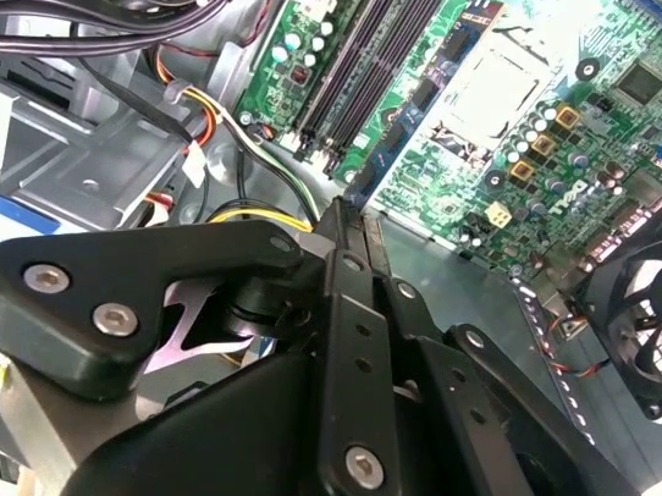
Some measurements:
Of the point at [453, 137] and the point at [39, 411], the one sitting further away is the point at [453, 137].
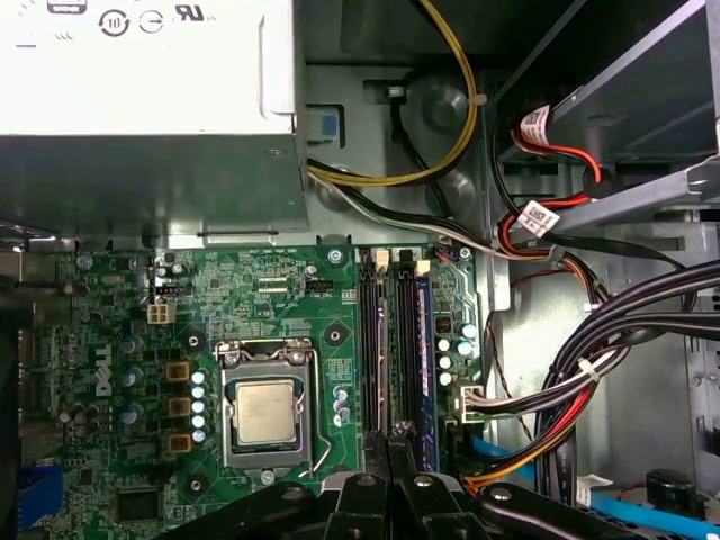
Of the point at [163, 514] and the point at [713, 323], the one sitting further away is the point at [163, 514].
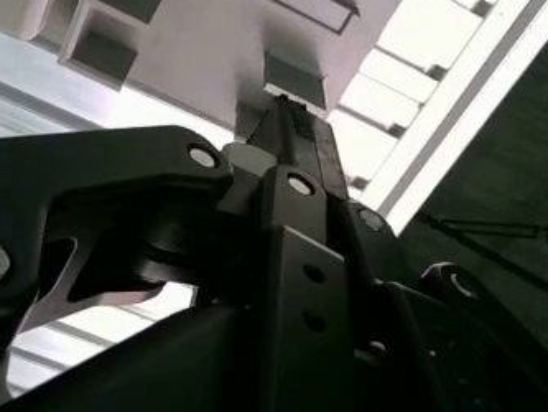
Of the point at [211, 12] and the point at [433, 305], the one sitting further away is the point at [211, 12].
